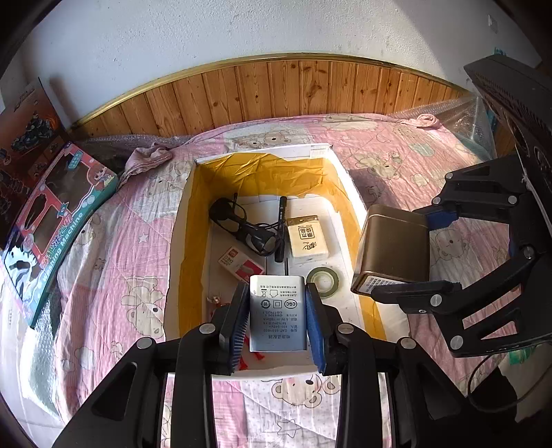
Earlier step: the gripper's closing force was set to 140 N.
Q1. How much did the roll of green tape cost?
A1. I can't tell its price from the photo.

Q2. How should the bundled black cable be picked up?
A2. Grip it around the middle of the bundle and lift slowly so that it doesn't snag on anything nearby.

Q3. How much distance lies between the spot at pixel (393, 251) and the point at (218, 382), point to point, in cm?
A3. Estimated: 26.9 cm.

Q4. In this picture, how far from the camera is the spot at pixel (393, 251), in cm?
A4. Roughly 11.5 cm from the viewpoint.

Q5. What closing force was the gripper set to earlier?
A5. 140 N

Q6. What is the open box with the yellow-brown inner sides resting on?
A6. A pink patterned cloth

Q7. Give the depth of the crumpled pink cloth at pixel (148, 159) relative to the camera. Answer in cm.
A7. Approximately 50.4 cm.

